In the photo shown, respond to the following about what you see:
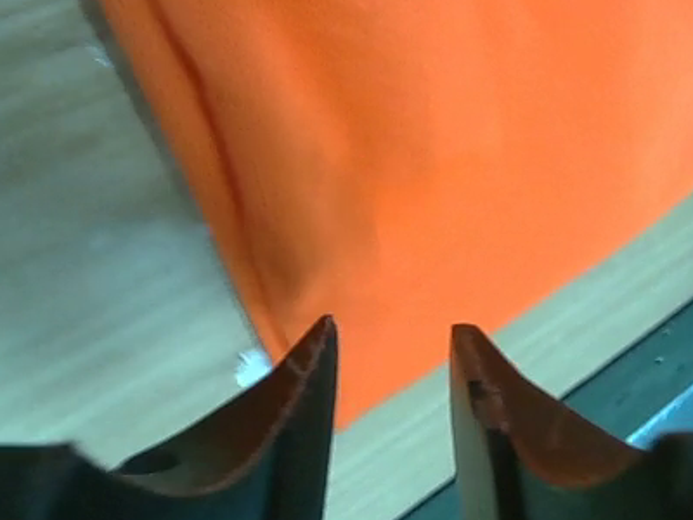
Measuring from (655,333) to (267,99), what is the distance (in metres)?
0.292

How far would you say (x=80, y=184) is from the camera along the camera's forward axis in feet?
0.407

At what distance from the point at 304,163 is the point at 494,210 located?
7.2 centimetres

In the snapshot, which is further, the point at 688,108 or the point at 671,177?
the point at 671,177

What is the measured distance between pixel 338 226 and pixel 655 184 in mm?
134

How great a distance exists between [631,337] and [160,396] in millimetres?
252

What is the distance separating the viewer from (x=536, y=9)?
6.09 inches

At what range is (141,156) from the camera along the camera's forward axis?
0.127m

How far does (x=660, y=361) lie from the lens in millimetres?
377

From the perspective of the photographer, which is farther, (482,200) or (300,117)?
(482,200)

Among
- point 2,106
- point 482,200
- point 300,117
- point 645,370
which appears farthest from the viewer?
point 645,370

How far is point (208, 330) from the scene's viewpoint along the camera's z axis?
0.163 m

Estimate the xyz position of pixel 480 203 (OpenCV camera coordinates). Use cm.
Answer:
(3.7, -1.6, 18.7)

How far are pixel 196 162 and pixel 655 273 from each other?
9.58 inches

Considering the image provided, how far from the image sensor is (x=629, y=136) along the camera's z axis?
0.203 meters

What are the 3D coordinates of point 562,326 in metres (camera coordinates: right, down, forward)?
(0.090, 0.028, 0.277)

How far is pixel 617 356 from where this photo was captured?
339mm

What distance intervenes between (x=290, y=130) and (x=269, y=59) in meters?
0.016

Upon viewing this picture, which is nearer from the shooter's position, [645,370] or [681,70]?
[681,70]

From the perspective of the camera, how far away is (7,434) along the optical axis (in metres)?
0.149

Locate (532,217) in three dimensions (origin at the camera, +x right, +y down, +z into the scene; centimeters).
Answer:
(5.7, -1.3, 20.3)

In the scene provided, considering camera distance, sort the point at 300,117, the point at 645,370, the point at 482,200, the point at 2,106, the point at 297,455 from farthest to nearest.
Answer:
the point at 645,370 → the point at 482,200 → the point at 300,117 → the point at 2,106 → the point at 297,455

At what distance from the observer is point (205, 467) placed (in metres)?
0.072
